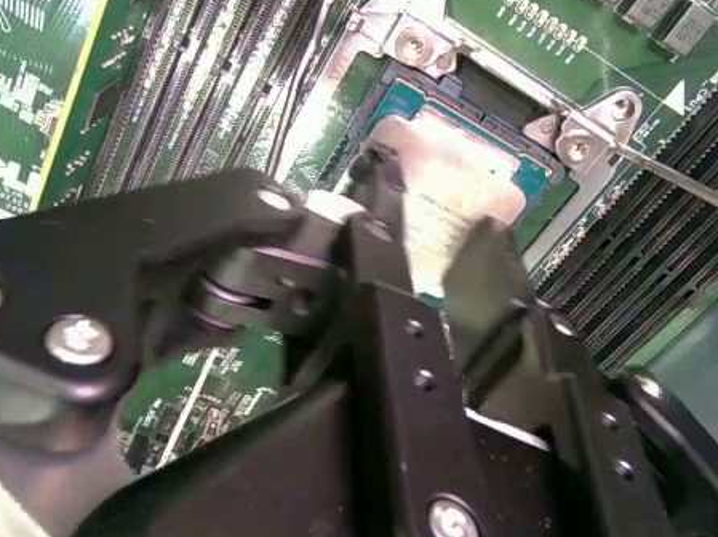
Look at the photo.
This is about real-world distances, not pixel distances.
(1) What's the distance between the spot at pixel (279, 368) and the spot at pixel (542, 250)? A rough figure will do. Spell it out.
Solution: four inches
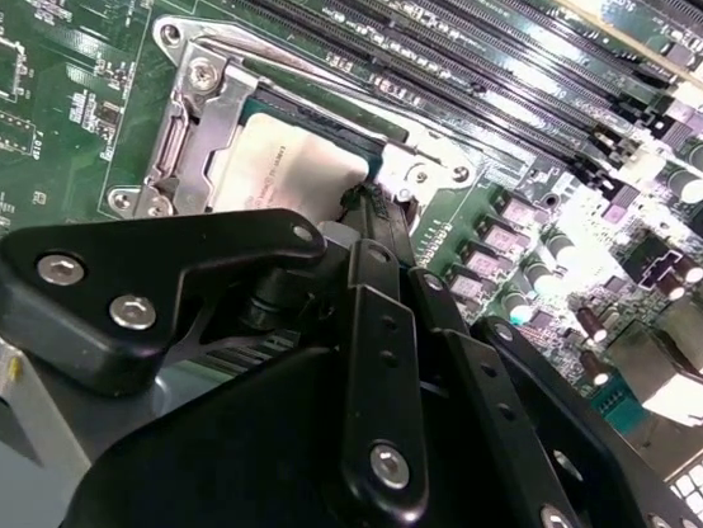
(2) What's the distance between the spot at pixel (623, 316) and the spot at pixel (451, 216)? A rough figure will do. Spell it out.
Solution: three inches
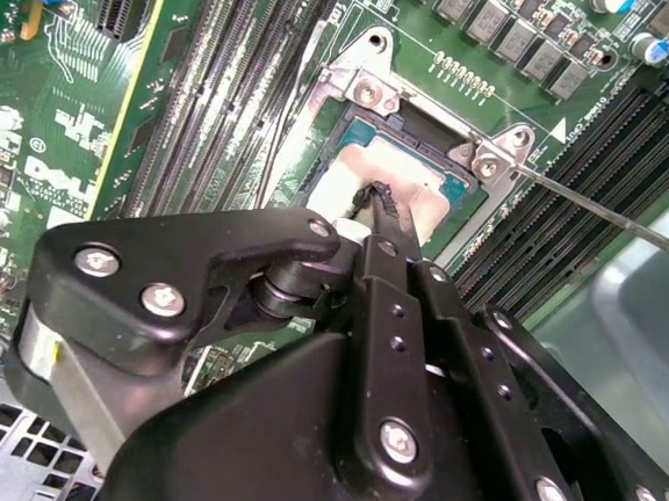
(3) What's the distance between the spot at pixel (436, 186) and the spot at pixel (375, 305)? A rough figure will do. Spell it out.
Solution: three inches
